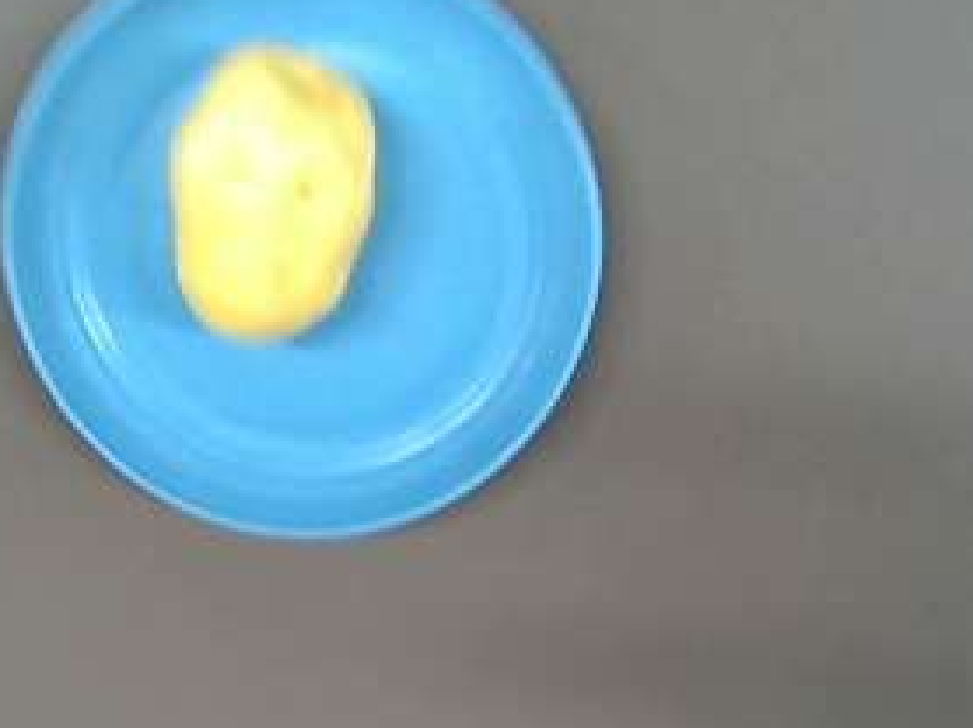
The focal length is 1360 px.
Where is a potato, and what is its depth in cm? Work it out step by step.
Pixel: (267, 194)
Opposite edges: (274, 47), (274, 337)
Apparent size = 337 - 47 = 290 px
Actual size ≈ 8.9 cm
Distance from the camera = focal length × actual size / apparent size = 1360 × 8.9 / 290 = 41.7 cm
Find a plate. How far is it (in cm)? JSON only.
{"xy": [474, 323], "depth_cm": 48.0}
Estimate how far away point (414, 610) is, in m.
0.524
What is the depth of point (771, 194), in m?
0.472
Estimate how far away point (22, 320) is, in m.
0.461
